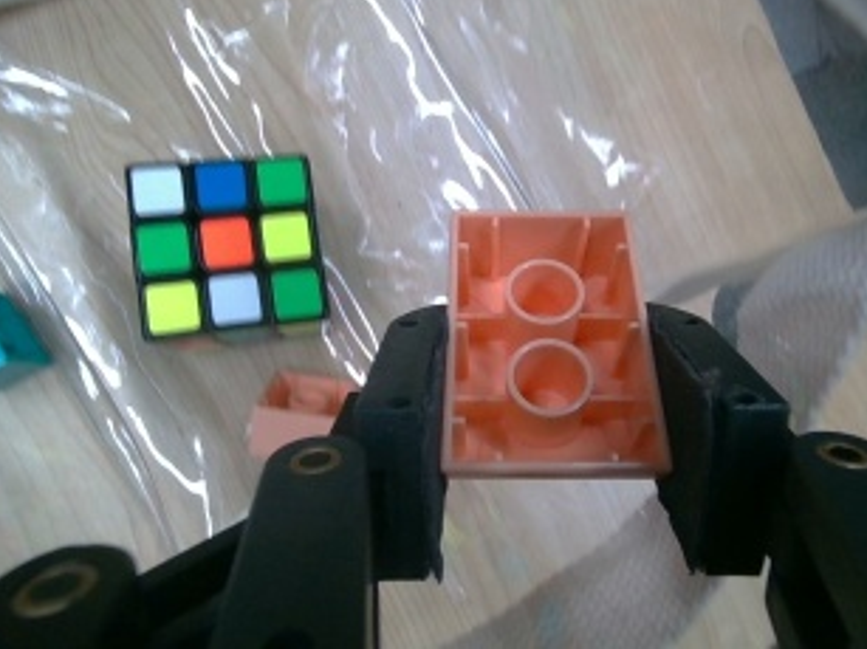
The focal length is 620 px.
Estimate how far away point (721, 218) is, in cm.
30.9
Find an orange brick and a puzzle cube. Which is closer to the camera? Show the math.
Orange brick: pixel (546, 348), depth ~ 9.2 cm
Puzzle cube: pixel (227, 246), depth ~ 19.1 cm
Comparison: 9.2 < 19.1
Closer to the camera: orange brick
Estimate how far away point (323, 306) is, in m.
0.197
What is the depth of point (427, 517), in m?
0.074
